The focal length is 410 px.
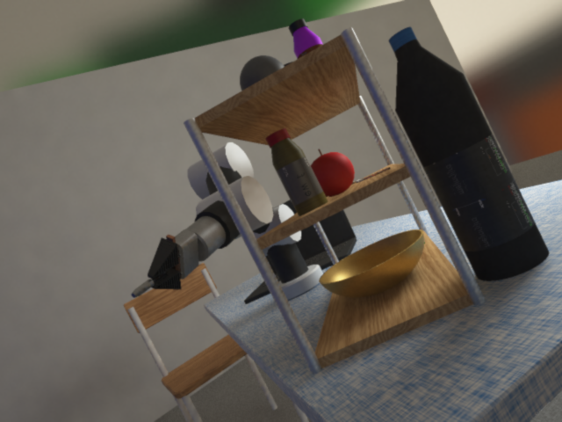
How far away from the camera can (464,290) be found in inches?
17.78

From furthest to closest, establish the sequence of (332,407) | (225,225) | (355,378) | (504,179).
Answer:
(225,225)
(504,179)
(355,378)
(332,407)

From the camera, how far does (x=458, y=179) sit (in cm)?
45.4

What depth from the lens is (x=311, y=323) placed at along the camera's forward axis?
0.674 metres

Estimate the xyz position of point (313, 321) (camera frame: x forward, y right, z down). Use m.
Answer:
(0.678, 0.053, 0.181)

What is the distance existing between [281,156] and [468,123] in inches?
8.74

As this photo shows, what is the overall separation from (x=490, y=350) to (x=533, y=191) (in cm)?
54.5

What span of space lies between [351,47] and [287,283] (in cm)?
59.5

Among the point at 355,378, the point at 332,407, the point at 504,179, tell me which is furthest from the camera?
the point at 504,179

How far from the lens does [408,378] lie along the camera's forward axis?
1.194 feet

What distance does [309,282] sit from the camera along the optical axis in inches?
35.70

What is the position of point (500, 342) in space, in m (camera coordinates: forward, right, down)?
(0.342, 0.189, 0.113)

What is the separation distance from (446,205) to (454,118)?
0.103m

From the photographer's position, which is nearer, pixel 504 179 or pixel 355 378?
pixel 355 378

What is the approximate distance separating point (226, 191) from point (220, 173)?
21mm

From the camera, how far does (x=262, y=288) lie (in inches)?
46.20

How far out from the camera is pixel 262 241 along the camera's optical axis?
0.480 m

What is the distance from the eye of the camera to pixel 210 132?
52.1cm

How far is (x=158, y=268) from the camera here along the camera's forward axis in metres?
0.580

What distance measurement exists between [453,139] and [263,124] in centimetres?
28.2

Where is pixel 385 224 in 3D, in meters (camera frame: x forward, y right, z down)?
(1.269, 0.324, 0.043)

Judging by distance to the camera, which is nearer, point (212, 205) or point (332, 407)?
point (332, 407)
